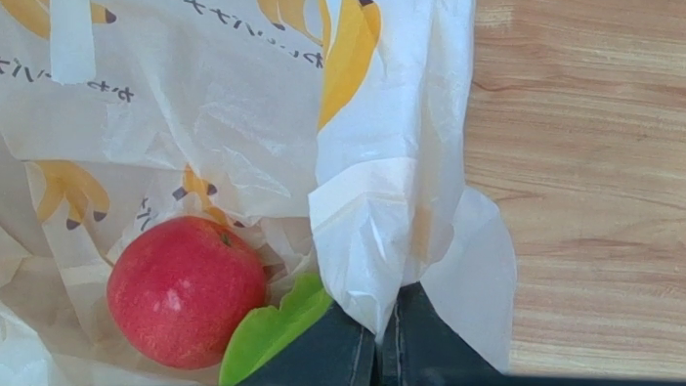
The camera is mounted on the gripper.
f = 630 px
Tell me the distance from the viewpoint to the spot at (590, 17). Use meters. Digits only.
0.370
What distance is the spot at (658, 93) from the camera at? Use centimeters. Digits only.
35.3
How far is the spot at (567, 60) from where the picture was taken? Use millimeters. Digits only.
368
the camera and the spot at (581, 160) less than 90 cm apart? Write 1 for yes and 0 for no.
1
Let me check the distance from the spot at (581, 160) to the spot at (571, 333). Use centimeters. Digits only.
9.8
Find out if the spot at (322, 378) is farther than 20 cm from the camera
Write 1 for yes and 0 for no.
0
